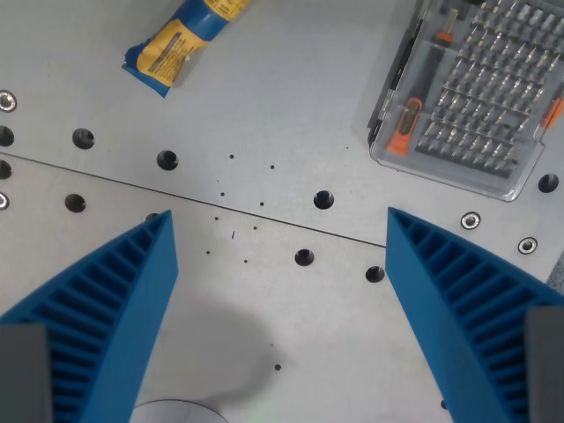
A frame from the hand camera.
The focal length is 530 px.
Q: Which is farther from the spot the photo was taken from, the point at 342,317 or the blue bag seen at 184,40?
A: the point at 342,317
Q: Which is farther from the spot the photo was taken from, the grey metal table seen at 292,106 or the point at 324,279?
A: the point at 324,279
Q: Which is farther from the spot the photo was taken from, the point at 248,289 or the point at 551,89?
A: the point at 248,289
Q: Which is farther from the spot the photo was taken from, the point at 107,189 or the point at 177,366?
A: the point at 177,366
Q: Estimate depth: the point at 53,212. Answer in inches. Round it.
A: 19 inches
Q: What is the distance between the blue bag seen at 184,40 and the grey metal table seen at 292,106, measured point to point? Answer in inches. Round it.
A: 4 inches
